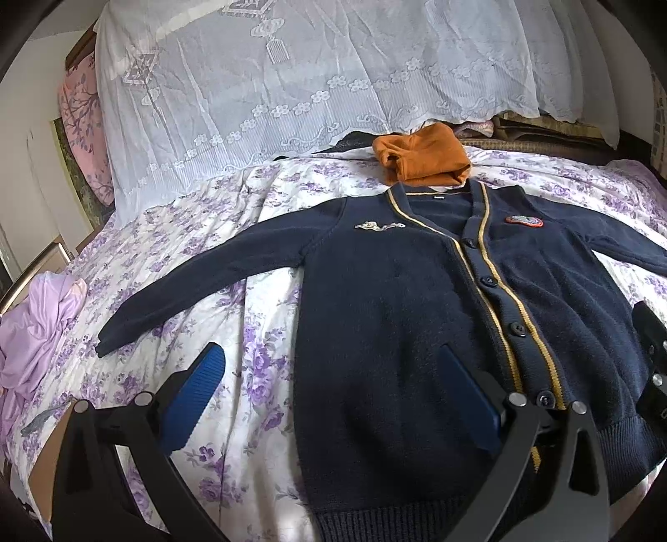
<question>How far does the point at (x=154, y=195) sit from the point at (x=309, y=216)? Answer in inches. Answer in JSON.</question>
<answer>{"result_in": 28.2}</answer>
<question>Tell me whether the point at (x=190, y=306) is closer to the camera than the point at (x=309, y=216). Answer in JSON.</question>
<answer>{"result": true}</answer>
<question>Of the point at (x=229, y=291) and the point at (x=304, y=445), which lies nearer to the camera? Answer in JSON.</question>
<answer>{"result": "point at (x=304, y=445)"}</answer>
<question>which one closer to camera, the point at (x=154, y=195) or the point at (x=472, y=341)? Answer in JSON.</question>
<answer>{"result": "point at (x=472, y=341)"}</answer>
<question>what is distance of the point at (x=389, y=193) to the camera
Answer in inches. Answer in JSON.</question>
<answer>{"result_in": 14.2}</answer>
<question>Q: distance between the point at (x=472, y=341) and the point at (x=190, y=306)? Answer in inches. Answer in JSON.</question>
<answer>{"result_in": 10.3}</answer>
